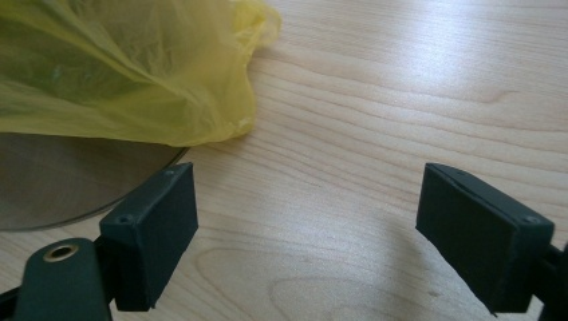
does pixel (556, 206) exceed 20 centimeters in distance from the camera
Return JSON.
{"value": false}
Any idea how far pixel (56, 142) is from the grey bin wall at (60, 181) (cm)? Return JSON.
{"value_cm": 2.5}
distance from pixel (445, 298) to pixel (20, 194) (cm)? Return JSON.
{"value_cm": 17.9}
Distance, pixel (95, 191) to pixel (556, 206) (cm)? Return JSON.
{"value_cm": 19.1}
